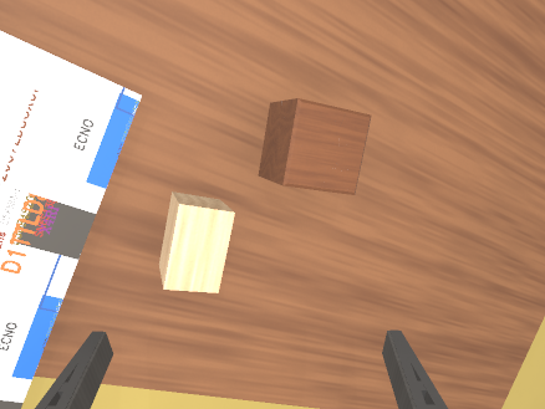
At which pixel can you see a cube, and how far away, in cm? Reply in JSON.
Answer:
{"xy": [314, 146], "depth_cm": 13.4}

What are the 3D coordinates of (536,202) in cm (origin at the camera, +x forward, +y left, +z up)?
(22.8, -16.2, 0.1)

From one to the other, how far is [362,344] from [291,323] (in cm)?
4.8

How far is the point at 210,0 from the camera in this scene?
142 millimetres

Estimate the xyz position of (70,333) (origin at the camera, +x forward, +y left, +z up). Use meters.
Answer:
(0.148, 0.081, -0.052)

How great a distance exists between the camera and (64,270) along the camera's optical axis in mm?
134

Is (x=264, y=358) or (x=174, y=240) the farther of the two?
(x=264, y=358)

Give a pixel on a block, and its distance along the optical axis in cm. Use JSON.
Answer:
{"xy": [195, 243], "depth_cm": 13.2}

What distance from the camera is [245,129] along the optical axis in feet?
0.513

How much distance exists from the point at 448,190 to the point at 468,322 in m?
0.089

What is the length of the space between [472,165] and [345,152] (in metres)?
0.104

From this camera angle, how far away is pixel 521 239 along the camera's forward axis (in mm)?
230

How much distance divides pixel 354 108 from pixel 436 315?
0.132 metres

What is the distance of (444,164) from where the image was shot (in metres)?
0.197

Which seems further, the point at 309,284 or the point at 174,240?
the point at 309,284

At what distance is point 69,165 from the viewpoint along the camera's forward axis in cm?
12.8

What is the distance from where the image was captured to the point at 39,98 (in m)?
0.121

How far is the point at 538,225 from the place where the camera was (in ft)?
0.763
